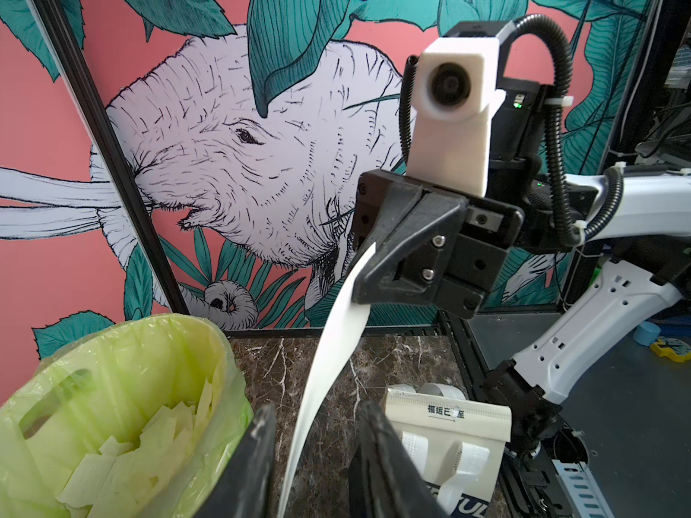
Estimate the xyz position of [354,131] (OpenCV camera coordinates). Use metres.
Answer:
(0.014, -0.236, 0.575)

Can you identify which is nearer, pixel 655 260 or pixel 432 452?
pixel 432 452

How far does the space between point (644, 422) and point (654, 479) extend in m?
0.094

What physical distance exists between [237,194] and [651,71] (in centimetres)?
77.4

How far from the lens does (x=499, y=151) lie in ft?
0.763

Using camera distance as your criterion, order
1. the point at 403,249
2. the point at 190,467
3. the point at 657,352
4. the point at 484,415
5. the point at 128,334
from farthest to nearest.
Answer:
the point at 657,352
the point at 128,334
the point at 484,415
the point at 190,467
the point at 403,249

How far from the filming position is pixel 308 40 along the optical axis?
0.499 metres

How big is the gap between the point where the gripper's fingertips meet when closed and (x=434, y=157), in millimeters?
159

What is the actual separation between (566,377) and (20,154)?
918 millimetres

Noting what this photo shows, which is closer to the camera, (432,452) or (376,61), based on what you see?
(432,452)

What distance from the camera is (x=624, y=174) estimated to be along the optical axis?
304mm

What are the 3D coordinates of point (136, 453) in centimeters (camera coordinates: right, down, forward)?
(-31.4, 27.4, 41.0)

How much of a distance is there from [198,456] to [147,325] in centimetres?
22.7

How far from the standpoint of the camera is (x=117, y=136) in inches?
23.34

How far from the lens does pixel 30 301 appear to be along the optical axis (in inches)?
17.53

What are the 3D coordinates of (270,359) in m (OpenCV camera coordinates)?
(-0.189, 0.231, 0.709)

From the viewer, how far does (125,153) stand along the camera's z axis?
0.611 meters

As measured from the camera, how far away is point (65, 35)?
0.489 m

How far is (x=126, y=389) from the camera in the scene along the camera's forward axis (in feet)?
1.338

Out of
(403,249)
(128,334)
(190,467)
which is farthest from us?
(128,334)

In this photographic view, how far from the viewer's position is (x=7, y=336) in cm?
41.1

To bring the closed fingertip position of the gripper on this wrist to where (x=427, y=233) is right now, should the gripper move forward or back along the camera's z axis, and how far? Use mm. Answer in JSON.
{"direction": "forward", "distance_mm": 63}

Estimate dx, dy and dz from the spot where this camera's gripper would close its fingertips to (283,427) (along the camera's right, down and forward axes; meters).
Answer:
(-0.115, 0.262, 0.473)

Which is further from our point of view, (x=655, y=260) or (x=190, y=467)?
(x=655, y=260)

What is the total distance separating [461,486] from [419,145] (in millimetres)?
311

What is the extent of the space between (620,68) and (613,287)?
1.223 feet

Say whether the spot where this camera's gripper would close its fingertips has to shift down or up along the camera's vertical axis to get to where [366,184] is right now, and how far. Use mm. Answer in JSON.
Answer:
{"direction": "up", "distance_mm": 97}
